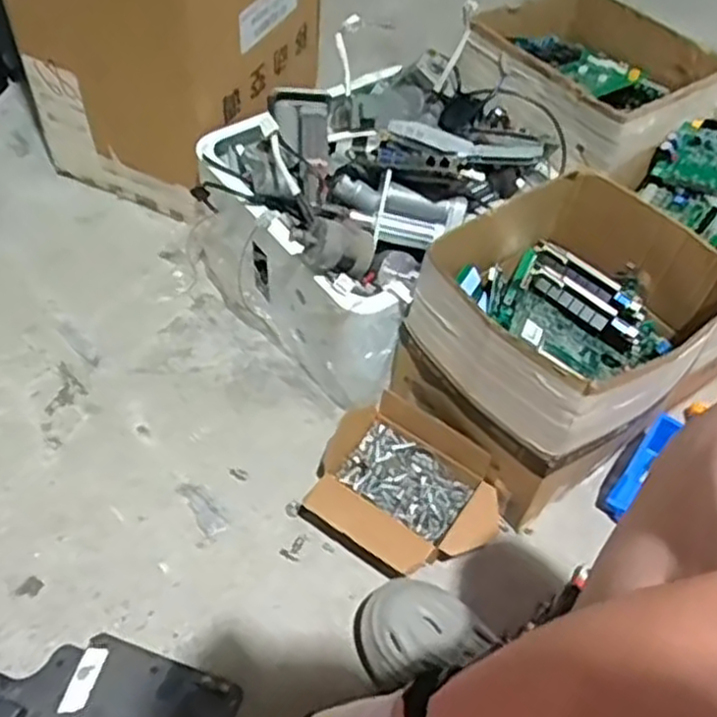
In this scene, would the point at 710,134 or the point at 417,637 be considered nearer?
the point at 417,637

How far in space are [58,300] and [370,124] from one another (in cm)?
52.6

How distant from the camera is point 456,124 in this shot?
3.356 ft

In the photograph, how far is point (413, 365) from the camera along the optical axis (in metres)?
0.93

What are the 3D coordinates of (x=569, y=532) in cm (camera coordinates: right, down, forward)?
(26.2, 21.7, 92.9)

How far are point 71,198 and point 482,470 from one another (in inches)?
31.65

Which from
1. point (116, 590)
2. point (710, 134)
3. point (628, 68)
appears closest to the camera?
point (116, 590)

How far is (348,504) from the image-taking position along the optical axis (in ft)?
2.85

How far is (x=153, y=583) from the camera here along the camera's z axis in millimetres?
852

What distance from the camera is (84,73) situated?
1.06m

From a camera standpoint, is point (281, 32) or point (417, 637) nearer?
point (417, 637)

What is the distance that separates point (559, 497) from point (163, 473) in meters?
0.50

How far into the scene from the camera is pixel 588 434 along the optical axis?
30.29 inches

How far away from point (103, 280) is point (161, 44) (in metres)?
0.36

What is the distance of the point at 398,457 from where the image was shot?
0.94 m

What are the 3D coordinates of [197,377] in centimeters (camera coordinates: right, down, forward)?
(-22.3, 2.7, 103.6)

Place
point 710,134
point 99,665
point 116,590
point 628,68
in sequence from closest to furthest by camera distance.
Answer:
point 99,665, point 116,590, point 710,134, point 628,68

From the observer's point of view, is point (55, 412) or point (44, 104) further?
point (44, 104)

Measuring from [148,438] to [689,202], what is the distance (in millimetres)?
758

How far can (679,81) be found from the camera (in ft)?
3.44

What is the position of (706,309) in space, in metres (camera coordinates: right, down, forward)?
(0.396, -0.055, 0.848)

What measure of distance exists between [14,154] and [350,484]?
2.768 ft

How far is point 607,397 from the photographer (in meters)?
0.73
